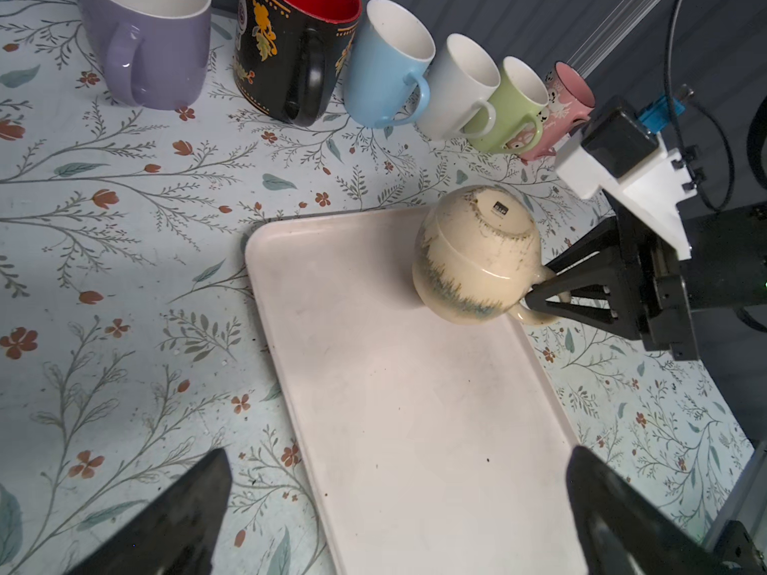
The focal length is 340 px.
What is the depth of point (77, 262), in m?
0.230
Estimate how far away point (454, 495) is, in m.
0.284
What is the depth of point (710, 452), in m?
0.490
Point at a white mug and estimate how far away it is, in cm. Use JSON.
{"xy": [463, 76], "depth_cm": 39.3}
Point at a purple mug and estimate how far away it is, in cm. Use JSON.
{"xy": [144, 64], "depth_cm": 26.2}
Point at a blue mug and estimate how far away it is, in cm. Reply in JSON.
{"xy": [393, 53], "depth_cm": 34.1}
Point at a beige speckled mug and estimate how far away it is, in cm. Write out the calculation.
Position in the image: (476, 267)
Endpoints: (415, 255), (540, 255)
Size in the image = 540 - 415 = 125 px
Actual size ~ 9.6 cm
Depth = focal length * actual size / size in the image = 340 * 9.6 / 125 = 26.1 cm
